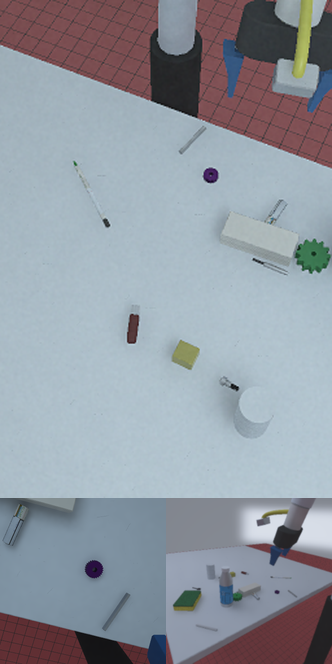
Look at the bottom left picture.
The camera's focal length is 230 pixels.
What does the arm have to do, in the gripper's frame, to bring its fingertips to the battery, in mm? left by 54mm; up by 18mm; forward by 177mm
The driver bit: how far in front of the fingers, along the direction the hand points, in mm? ~166mm
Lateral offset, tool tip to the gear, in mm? right by 50mm
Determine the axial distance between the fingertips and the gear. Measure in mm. ~177mm
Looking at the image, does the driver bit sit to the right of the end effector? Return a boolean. true
